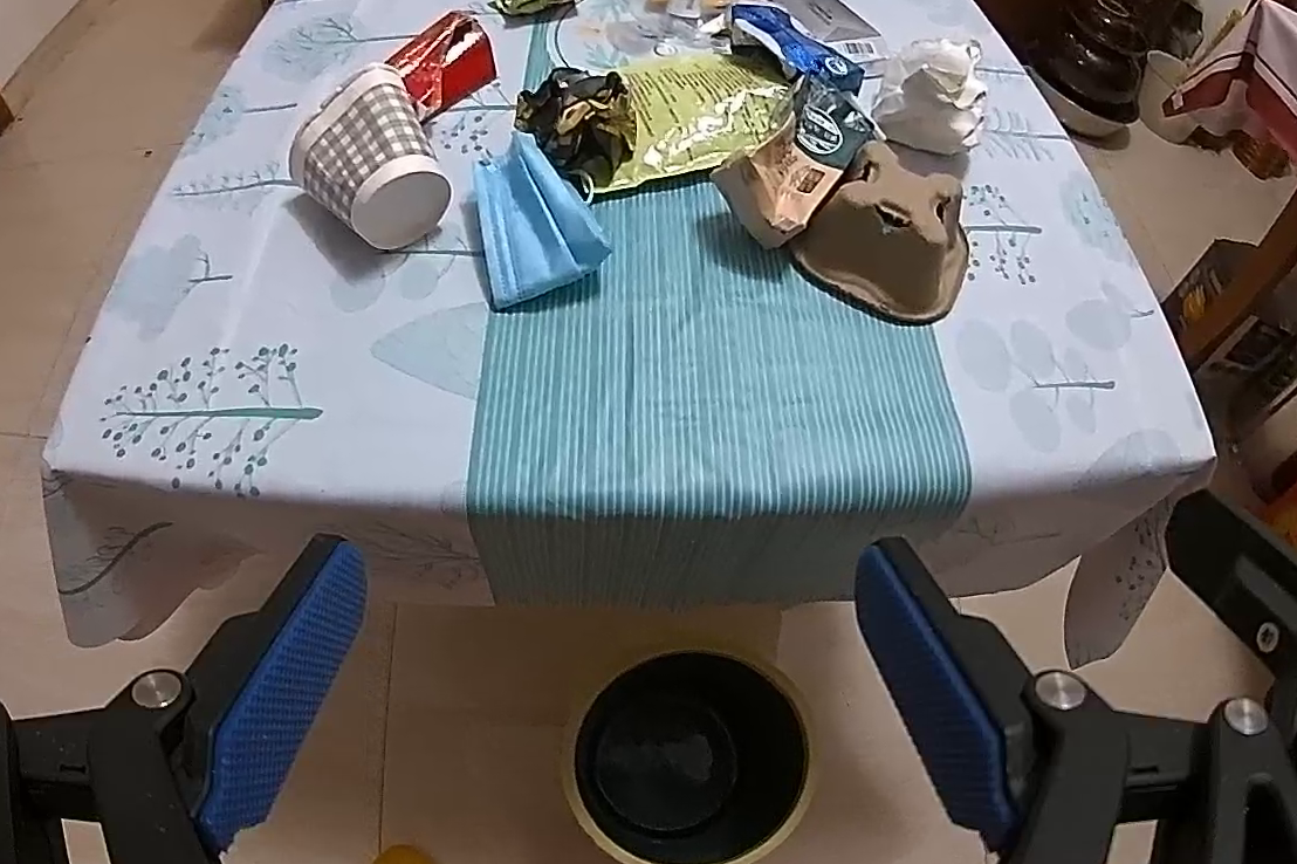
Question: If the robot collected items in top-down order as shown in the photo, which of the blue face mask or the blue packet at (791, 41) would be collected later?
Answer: The blue face mask.

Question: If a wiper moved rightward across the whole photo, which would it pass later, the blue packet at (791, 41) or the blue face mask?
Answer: The blue packet.

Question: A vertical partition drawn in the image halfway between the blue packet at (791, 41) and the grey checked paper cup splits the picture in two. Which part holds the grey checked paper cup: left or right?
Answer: Left.

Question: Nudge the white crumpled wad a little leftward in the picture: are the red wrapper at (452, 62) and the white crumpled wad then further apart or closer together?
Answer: Closer together.

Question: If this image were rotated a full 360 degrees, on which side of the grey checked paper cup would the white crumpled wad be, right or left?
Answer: Right.

